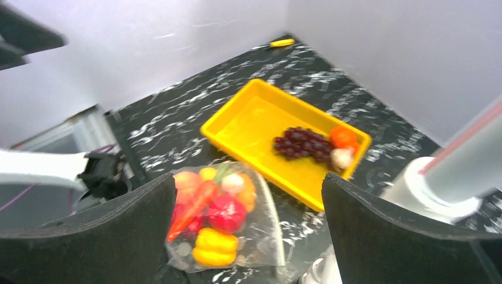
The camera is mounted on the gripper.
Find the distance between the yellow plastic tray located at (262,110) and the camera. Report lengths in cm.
It's 78.1 centimeters away.
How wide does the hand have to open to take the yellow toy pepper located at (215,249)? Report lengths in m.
Close to 0.081 meters.
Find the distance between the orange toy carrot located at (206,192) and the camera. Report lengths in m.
Around 0.535 meters.
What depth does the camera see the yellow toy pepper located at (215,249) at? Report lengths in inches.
That's 19.4 inches.
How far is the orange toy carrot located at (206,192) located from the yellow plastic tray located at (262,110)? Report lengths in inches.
The distance is about 13.5 inches.
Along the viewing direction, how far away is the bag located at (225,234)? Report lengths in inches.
Approximately 19.9 inches.
